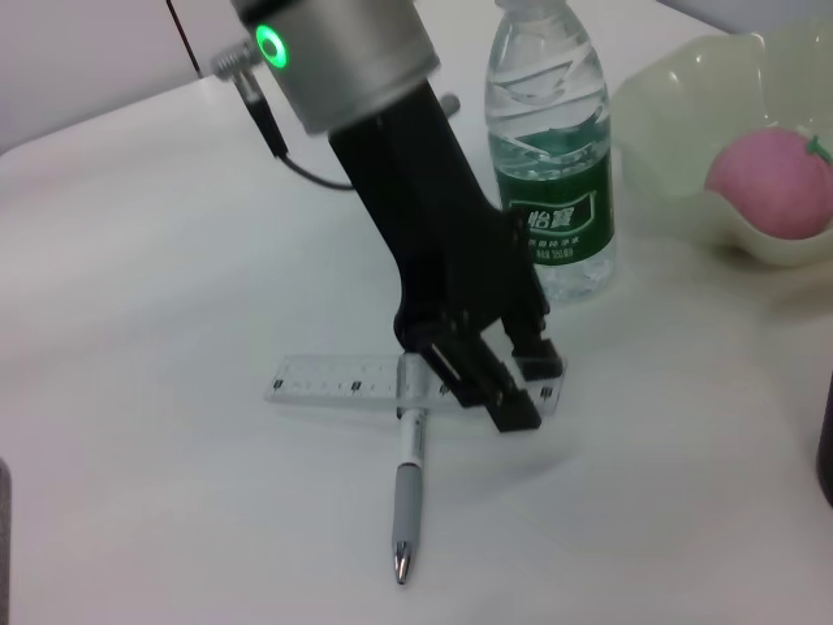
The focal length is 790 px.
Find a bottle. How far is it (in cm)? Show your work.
Location: (548, 104)
Opposite edges: (491, 152), (609, 147)
Apparent size = √((609 − 491)² + (152 − 147)²) = 118 px
Real size ≈ 5.6 cm
Distance from the camera = focal length × real size / apparent size = 790 × 5.6 / 118 = 37.5 cm
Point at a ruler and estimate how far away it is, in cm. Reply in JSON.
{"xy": [359, 383], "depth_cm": 41.9}
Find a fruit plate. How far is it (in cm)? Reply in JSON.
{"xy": [724, 87], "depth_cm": 50.6}
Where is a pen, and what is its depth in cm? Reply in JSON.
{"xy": [409, 474], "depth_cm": 35.5}
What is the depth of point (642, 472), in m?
0.342
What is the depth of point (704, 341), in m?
0.390
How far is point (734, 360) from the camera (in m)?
0.378
